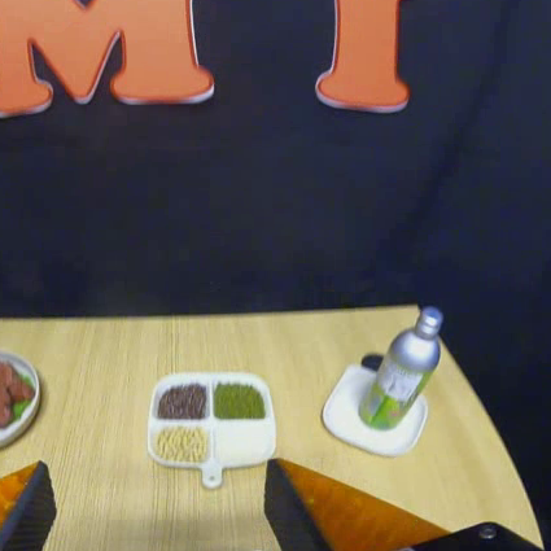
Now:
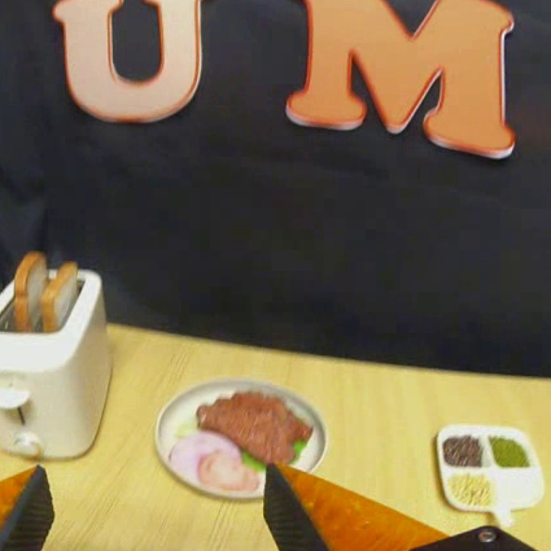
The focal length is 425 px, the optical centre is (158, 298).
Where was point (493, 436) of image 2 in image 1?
[223, 383]
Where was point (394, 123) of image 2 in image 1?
[81, 95]
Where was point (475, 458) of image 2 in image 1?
[195, 409]
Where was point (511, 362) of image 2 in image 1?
[285, 300]
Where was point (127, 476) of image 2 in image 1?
out of view
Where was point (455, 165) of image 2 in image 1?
[157, 118]
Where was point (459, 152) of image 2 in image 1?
[155, 105]
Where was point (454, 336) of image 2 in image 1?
[207, 282]
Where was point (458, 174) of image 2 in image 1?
[162, 126]
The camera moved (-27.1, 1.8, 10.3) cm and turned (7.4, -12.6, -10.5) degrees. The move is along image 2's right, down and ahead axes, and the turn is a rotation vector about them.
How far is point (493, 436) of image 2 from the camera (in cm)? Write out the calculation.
Match in image 1: (223, 383)
Lens distortion: too large to triangulate
Estimated depth: about 40.6 cm
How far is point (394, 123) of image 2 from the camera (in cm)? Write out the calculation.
Match in image 1: (81, 95)
Lens distortion: too large to triangulate
Estimated depth: about 50.0 cm
